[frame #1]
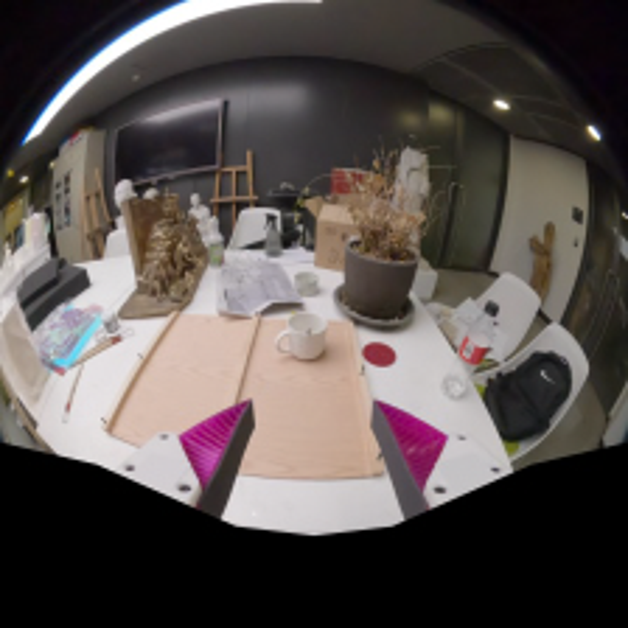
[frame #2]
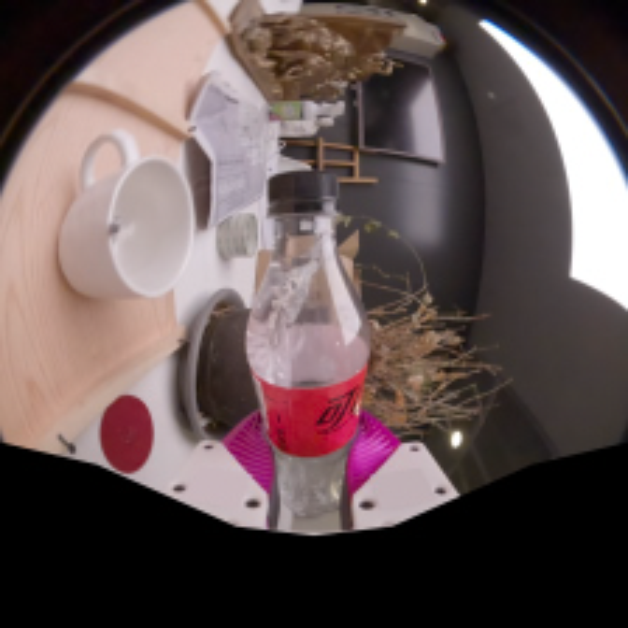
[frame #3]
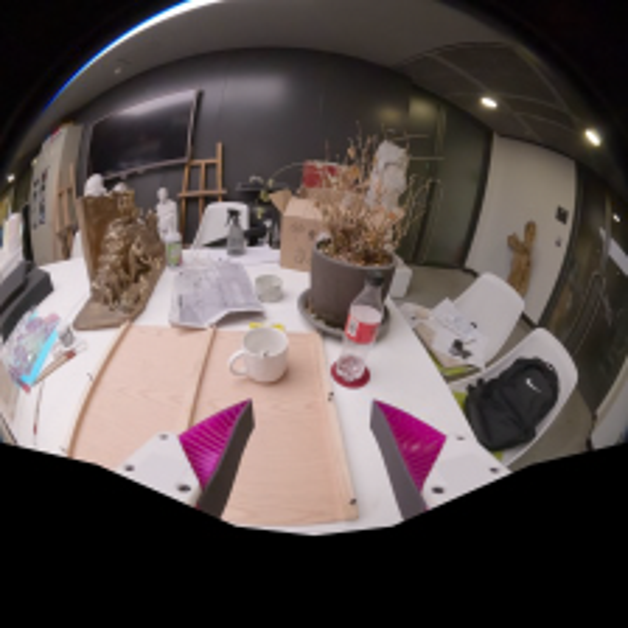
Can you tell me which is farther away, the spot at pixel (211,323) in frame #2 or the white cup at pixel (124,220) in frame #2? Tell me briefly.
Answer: Probably the spot at pixel (211,323) in frame #2.
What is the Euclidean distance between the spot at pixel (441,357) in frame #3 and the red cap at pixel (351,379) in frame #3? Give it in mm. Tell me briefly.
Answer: Around 718 mm.
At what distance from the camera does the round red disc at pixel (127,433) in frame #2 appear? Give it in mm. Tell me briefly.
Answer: 165 mm, roughly.
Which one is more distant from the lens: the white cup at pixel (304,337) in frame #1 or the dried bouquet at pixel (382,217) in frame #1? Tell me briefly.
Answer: The dried bouquet is further.
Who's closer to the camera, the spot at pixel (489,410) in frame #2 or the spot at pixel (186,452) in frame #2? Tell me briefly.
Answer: Closer: the spot at pixel (186,452) in frame #2
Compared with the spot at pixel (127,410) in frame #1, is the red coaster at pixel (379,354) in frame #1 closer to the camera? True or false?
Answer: false
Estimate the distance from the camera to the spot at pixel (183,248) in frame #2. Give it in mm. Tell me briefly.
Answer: Looks like 159 mm.
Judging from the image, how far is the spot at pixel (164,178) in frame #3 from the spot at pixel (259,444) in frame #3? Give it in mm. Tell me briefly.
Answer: Roughly 2704 mm in a straight line.
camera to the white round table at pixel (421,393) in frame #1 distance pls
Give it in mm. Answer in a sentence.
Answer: The white round table at pixel (421,393) in frame #1 sits about 503 mm away.
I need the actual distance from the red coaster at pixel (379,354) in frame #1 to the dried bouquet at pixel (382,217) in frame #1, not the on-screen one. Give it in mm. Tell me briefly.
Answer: I'd say 386 mm.
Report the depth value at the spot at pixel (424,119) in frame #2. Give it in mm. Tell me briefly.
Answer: Roughly 1714 mm from the viewpoint.
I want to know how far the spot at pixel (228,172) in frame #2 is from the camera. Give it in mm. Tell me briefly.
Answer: 363 mm.
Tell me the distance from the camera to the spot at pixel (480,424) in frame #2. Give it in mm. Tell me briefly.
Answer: Roughly 2107 mm from the viewpoint.
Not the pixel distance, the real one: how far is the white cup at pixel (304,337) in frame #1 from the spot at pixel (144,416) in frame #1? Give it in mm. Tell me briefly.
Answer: That's roughly 399 mm.
